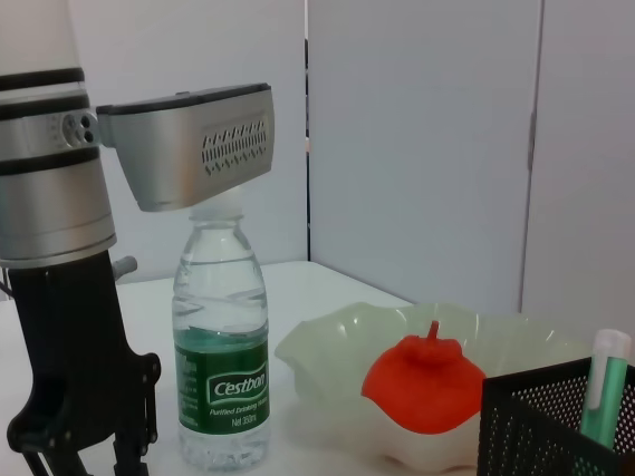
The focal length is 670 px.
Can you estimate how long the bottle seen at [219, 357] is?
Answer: Roughly 15.9 centimetres at its longest.
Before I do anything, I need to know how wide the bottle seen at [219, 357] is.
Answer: Approximately 5.7 centimetres.
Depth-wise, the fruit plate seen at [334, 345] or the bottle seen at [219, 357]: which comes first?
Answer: The bottle is nearer.
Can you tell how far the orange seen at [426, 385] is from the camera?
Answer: Approximately 42.8 centimetres.
